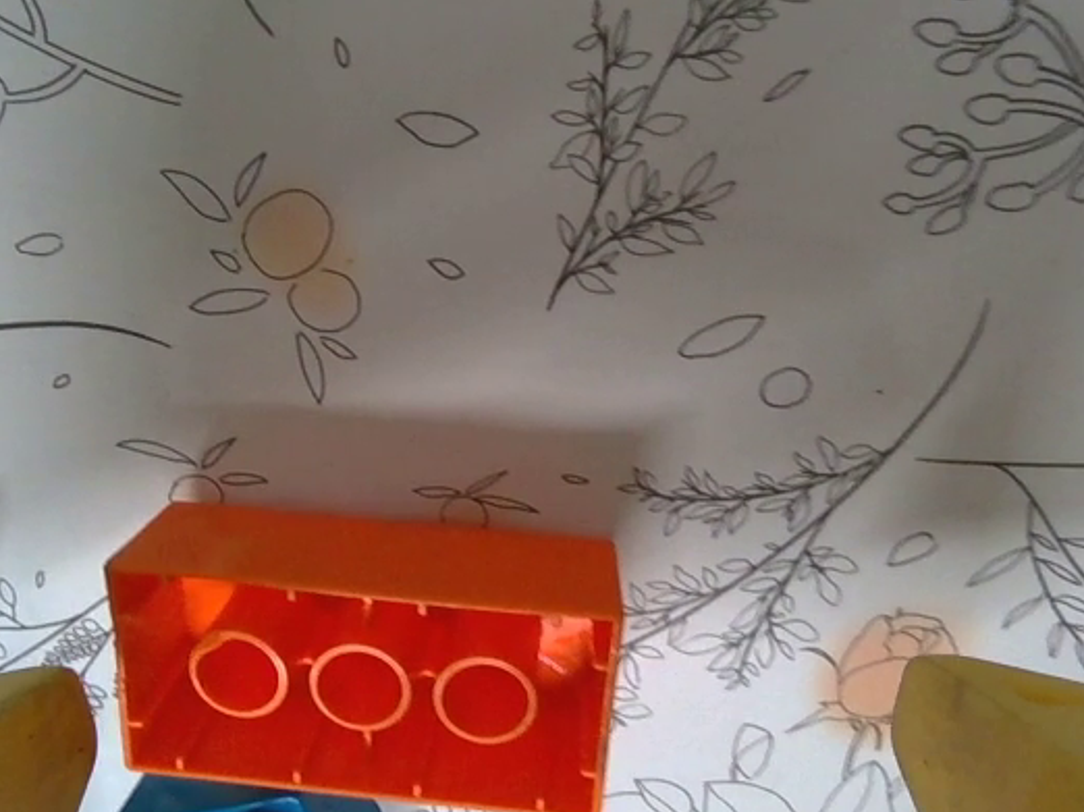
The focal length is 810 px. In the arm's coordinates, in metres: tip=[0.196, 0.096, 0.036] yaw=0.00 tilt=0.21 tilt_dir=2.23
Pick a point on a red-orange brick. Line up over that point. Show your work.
Red-orange brick: pixel (364, 671)
Going straight down, the gripper lands at: (503, 642)
Gap right in the image ≈ -0.019 m
Gap up in the image ≈ -0.007 m
Image right, in the arm's axes = (cos(yaw), sin(yaw)) = (cos(0.00), sin(0.00)) = (1.000, 0.000)
Image up, in the arm's axes = (-sin(yaw), cos(yaw)) = (0.000, 1.000)
Move = gap right · image right + gap up · image up = -0.019 · (1.000, 0.000) + (-0.007) · (0.000, 1.000) = (-0.019, -0.007) m
Target = tip + move = (0.196, 0.096) + (-0.019, -0.007) = (0.177, 0.089) m
Distance to move = √((-0.019)² + (-0.007)²) = 0.02025 m
Lined up before the move (within 0.02 m)? 0.02025 ≥ 0.02, so no
